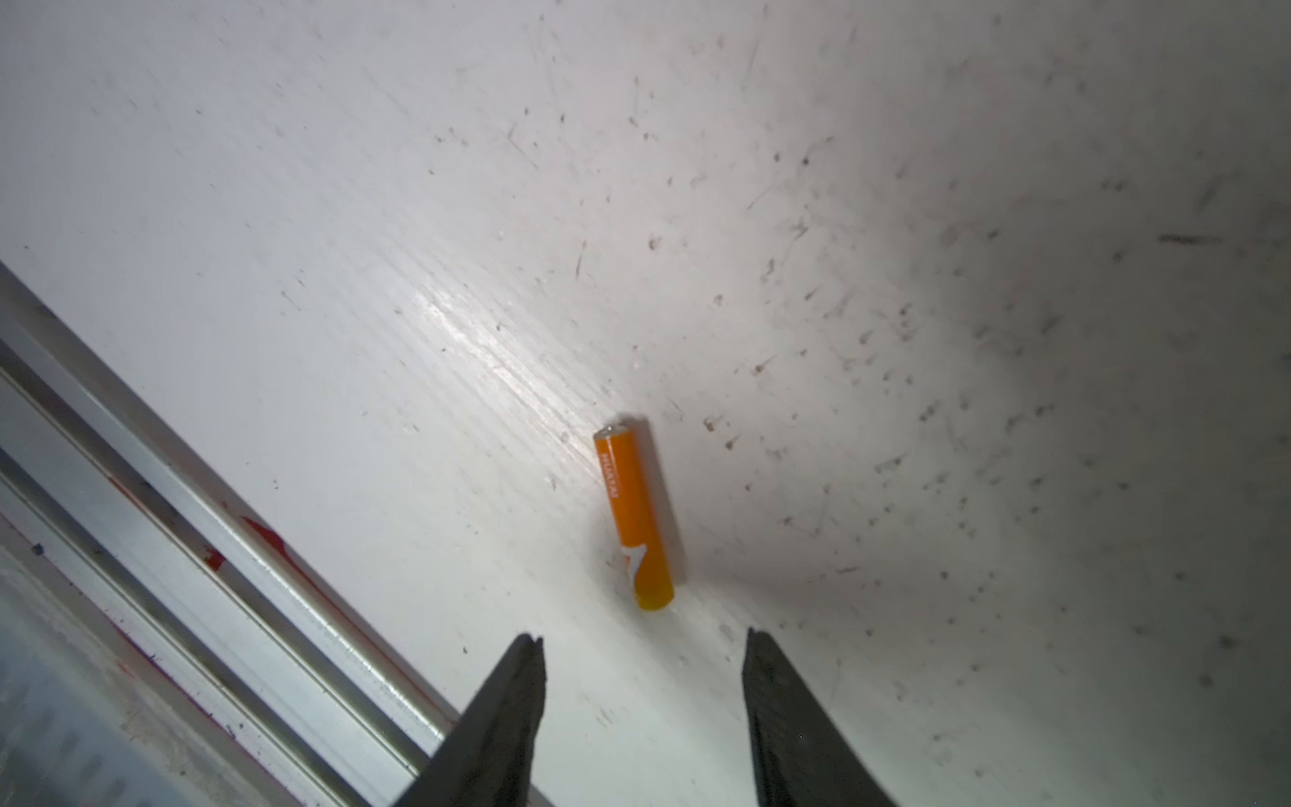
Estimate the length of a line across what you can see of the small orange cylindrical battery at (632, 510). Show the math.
True size ≈ 4.5 cm
Opposite edges: (611, 425), (658, 609)
Size in pixels = √((658 - 611)² + (609 - 425)²) = 190 px
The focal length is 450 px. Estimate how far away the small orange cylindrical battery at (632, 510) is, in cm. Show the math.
Distance = focal length × true size / size in pixels = 450 × 4.5 / 190 = 10.7 cm
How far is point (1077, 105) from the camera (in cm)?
9.1
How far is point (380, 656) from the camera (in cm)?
13.7
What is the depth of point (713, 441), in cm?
11.1
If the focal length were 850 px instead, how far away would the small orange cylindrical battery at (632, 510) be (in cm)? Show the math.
Distance = focal length × true size / size in pixels = 850 × 4.5 / 190 = 20.1 cm
